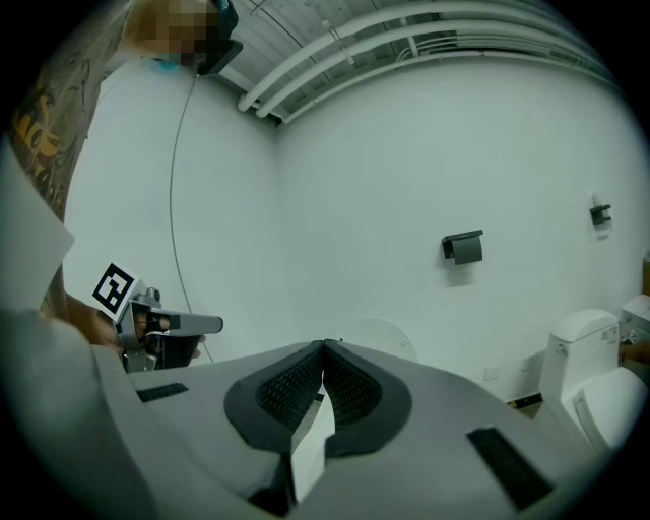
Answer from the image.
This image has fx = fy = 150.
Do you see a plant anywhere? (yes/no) No.
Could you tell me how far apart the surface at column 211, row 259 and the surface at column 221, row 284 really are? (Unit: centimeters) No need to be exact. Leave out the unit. 15
